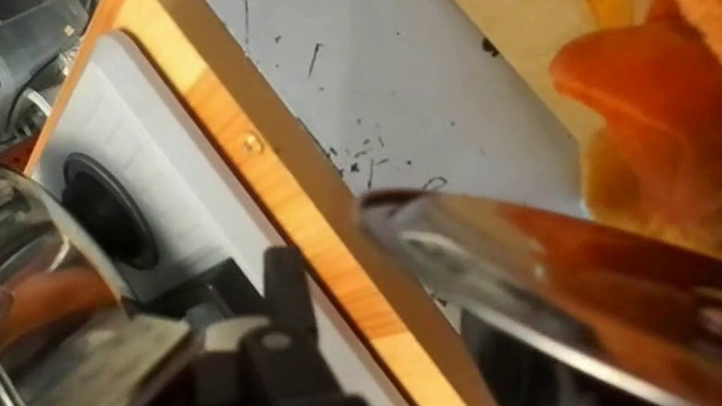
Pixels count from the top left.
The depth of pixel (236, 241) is 10.1 in.
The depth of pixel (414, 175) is 10.5 in.
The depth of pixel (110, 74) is 10.0 in.
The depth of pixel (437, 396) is 4.3 in.
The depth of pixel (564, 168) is 11.5 in.
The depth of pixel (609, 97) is 8.4 in.
